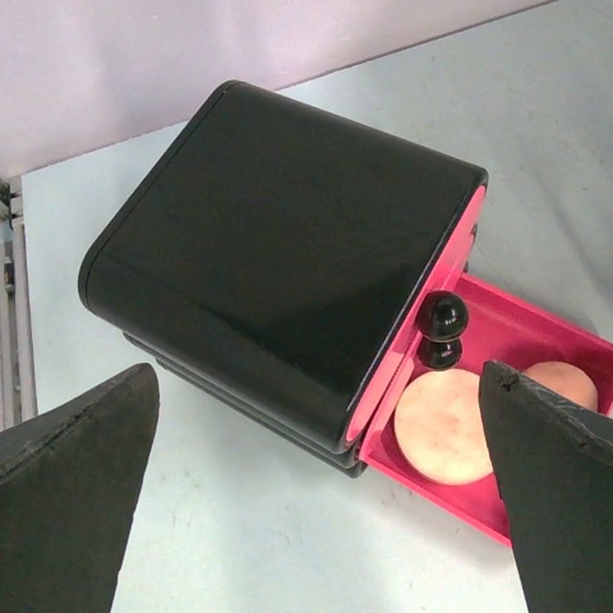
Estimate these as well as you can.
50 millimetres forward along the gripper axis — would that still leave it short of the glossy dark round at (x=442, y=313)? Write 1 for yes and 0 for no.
1
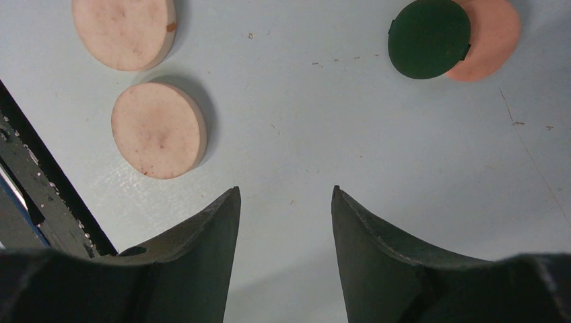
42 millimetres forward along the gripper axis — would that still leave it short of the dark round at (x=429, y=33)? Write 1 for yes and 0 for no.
1
